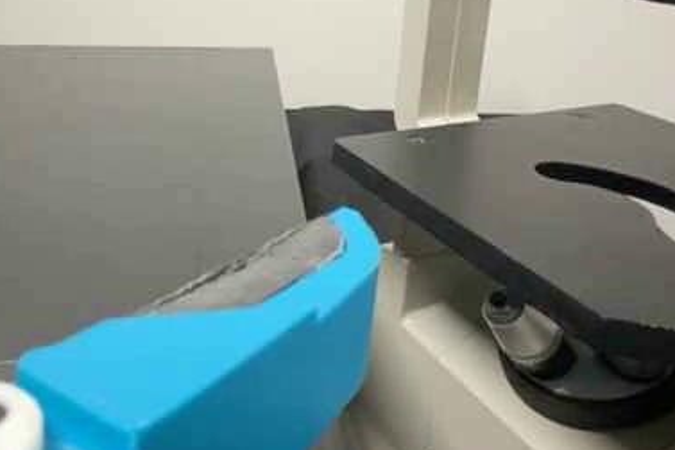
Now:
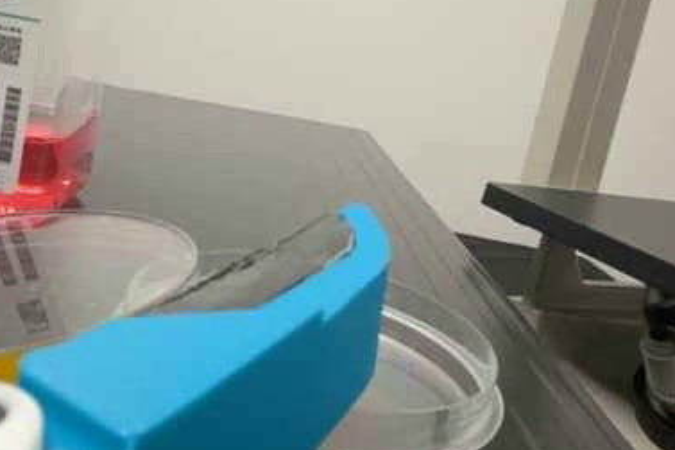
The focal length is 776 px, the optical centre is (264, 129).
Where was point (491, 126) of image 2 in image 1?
hidden
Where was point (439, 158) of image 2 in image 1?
hidden
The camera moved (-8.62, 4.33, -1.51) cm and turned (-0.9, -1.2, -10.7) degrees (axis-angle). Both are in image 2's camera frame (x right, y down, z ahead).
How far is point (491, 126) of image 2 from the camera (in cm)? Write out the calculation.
In image 1: hidden, so can't triangulate
Depth by eye: about 97.6 cm
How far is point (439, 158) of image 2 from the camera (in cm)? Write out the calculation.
In image 1: hidden, so can't triangulate
Depth by eye: about 99.6 cm
